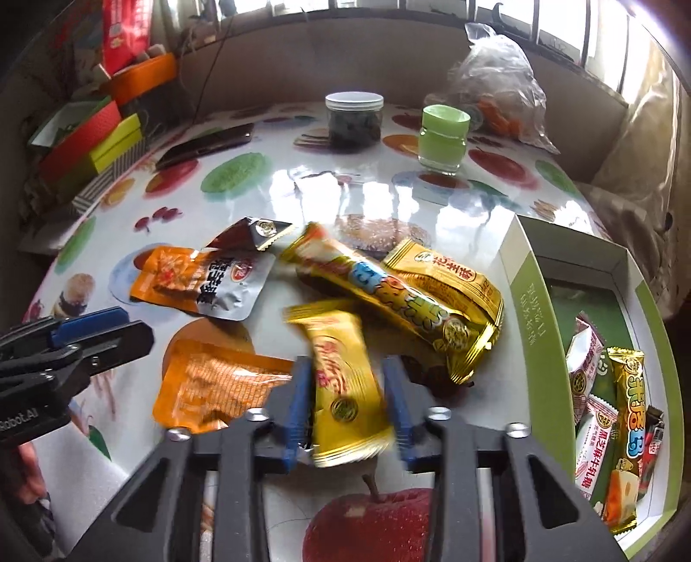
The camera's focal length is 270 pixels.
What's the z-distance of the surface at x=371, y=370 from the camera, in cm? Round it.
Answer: 11
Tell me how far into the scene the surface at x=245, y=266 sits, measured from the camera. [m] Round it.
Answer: 0.16
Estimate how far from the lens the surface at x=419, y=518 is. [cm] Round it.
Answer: 9
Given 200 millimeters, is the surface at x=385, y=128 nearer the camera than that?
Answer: nope
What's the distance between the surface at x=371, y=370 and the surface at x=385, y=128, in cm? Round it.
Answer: 35
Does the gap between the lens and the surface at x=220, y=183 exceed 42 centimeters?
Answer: nope
